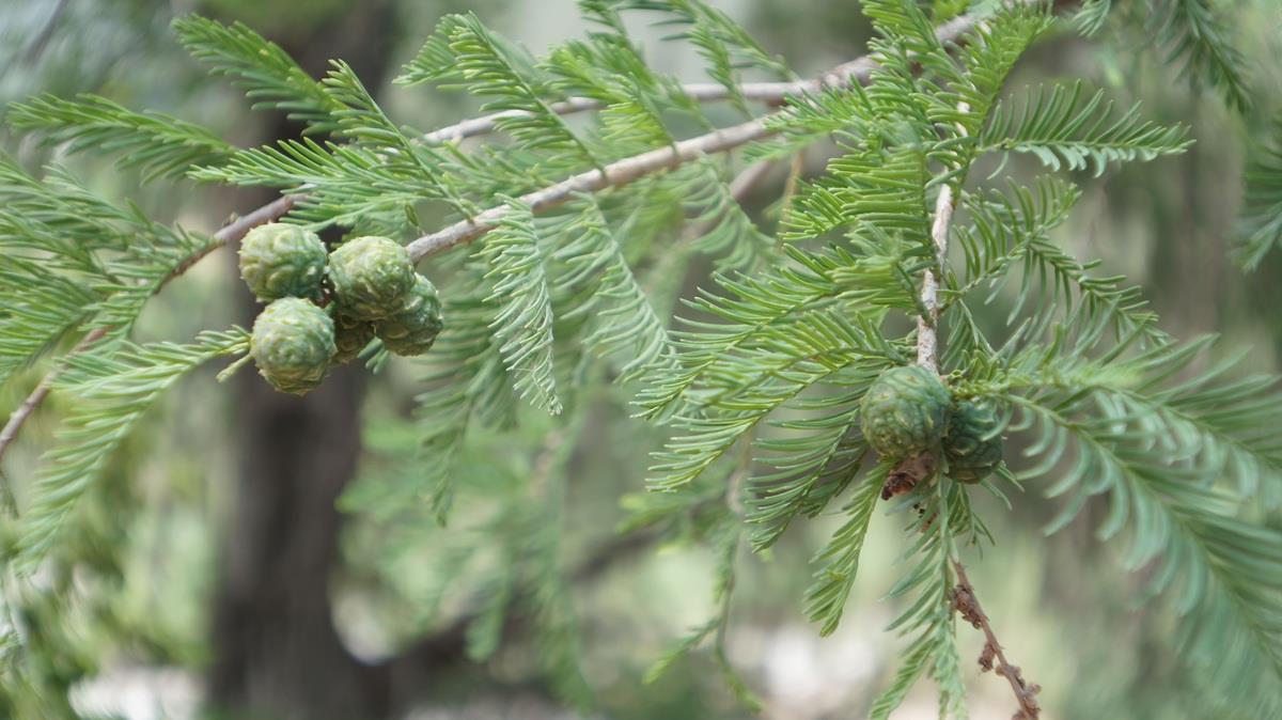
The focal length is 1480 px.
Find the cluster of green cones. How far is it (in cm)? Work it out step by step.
Location: (332, 302)
Edges: (250, 290), (440, 308)
Span in the image = sqrt((440 - 250)**2 + (308 - 290)**2) = 191 px
Actual span ~ 4.7 cm
Depth = focal length * actual span / span in the image = 1480 * 4.7 / 191 = 36.4 cm
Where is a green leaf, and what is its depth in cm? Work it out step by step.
Location: (107, 423)
Edges: (19, 559), (237, 328)
Span in the image = sqrt((237 - 19)**2 + (559 - 328)**2) = 318 px
Actual span ~ 8.2 cm
Depth = focal length * actual span / span in the image = 1480 * 8.2 / 318 = 38.2 cm
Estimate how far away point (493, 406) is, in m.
0.494
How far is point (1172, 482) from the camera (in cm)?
30.3
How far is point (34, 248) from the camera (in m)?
0.421
